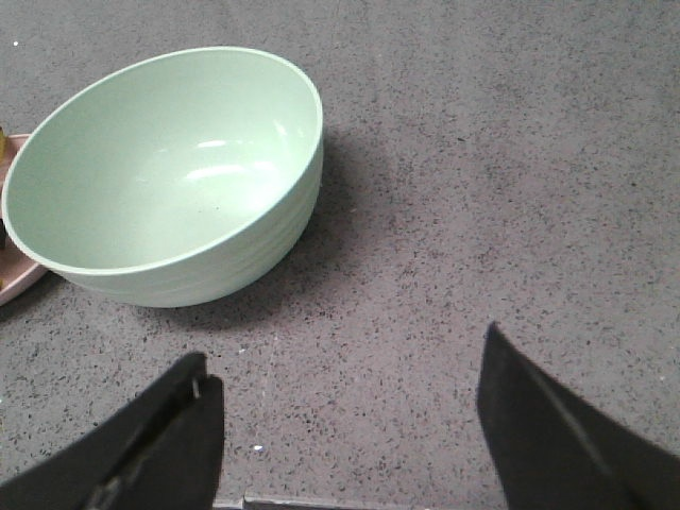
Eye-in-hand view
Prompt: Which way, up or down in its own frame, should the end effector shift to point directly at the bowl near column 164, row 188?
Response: Shift down.

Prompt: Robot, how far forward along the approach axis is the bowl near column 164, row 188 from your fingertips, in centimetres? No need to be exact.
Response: 29 centimetres.

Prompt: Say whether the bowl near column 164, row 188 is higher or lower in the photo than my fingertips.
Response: The bowl near column 164, row 188 is higher in the photo.

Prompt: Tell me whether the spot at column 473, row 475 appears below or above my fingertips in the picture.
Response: The spot at column 473, row 475 appears below the fingertips in the picture.

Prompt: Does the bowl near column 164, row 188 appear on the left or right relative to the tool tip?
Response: Left, judging by the image.

